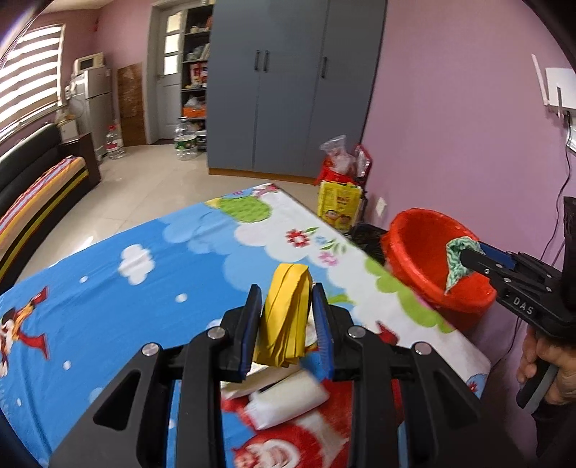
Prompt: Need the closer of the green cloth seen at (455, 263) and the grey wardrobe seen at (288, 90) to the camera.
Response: It looks like the green cloth is nearer.

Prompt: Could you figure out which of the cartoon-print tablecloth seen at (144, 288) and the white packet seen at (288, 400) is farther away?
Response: The cartoon-print tablecloth sits farther back.

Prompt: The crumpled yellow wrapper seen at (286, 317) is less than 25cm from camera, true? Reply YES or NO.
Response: YES

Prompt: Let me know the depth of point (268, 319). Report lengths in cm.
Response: Somewhere near 10.2cm.

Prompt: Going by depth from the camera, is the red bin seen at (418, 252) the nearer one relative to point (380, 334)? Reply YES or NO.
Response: NO

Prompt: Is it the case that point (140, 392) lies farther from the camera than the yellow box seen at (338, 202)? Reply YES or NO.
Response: NO

